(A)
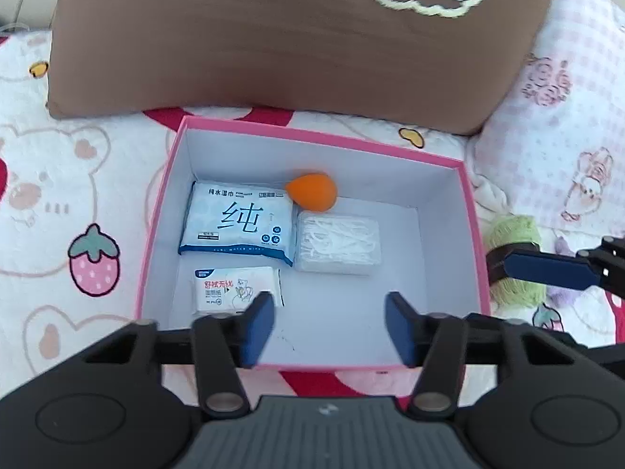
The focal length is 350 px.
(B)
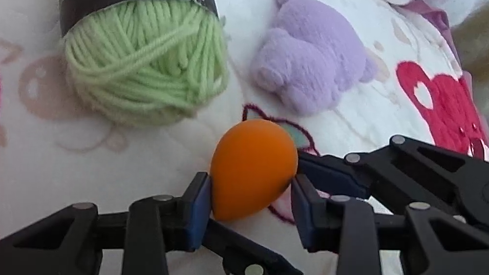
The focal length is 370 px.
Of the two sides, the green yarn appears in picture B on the left.
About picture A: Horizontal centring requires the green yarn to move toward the left.
